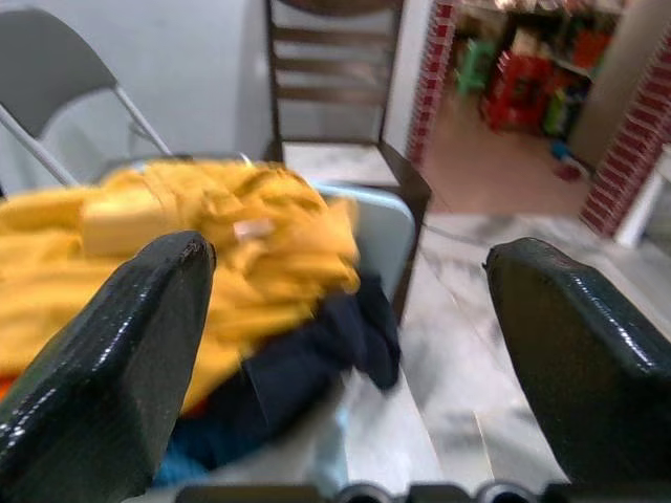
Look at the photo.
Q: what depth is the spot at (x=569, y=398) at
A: approx. 73 mm
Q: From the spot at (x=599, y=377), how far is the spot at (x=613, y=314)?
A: approx. 10 mm
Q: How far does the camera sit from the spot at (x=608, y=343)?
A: approx. 64 mm
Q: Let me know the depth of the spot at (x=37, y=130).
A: approx. 719 mm
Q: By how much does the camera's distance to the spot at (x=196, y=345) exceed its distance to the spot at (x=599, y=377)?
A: approx. 28 mm
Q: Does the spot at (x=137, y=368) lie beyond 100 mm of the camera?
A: no
